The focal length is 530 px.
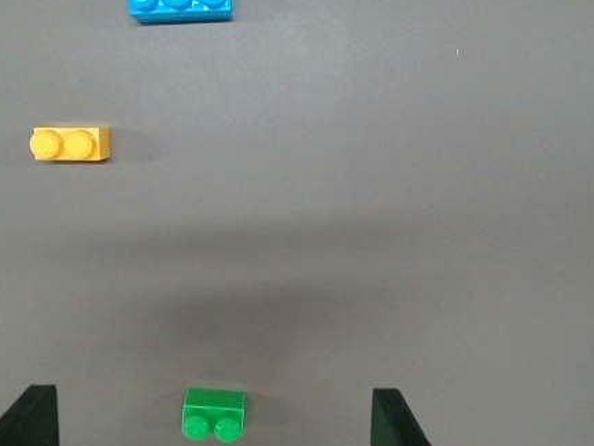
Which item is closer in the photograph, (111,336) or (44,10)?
(44,10)

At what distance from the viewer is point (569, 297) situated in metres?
0.605

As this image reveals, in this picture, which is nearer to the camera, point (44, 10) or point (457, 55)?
point (44, 10)

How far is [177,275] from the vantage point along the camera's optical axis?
558 millimetres

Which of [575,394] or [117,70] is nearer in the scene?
[117,70]

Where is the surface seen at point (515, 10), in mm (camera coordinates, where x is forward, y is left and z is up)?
(541, -218, 214)

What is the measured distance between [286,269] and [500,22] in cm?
33.2

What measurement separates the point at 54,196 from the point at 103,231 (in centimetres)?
6.2

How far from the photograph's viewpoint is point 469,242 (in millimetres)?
582

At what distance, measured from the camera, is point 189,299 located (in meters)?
0.564

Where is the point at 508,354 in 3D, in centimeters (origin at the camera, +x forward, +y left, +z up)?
(61.1, -23.1, -14.4)

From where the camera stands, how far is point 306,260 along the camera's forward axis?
1.865 feet

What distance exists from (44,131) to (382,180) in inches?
13.23

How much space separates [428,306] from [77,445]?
41.8 centimetres

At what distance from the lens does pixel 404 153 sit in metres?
0.557

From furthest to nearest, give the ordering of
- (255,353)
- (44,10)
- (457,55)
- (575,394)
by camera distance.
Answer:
1. (575,394)
2. (255,353)
3. (457,55)
4. (44,10)

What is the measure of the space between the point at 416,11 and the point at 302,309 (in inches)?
12.88

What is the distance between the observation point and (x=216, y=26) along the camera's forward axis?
0.514m

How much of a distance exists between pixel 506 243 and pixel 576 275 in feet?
0.284

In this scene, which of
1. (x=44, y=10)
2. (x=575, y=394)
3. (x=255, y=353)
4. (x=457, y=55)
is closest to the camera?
(x=44, y=10)

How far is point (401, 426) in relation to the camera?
13.4 centimetres

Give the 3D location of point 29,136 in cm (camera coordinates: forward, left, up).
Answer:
(51.6, 27.2, 8.8)

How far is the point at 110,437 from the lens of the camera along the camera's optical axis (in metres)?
0.586
